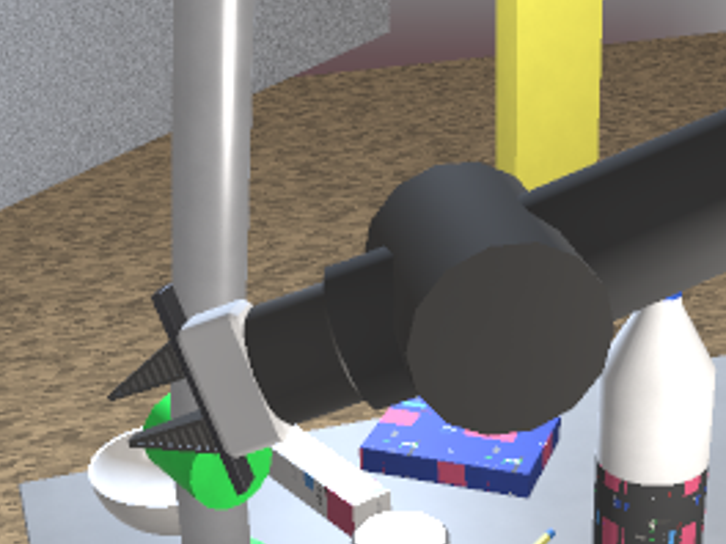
### Work out how much farther the box @ (457, 451) lies from the camera than the bottle @ (650, 479) does.
[A] 17.2 inches
[B] 12.0 inches
[B] 12.0 inches

### How much farther from the camera is the spot at (196, 281) than the spot at (163, 435)?
[A] 13.6 inches
[B] 19.7 inches
[A] 13.6 inches

### Is the spot at (672, 506) nearer to the camera than the spot at (603, 201), or the other way round?
[A] the spot at (603, 201)
[B] the spot at (672, 506)
[A] the spot at (603, 201)

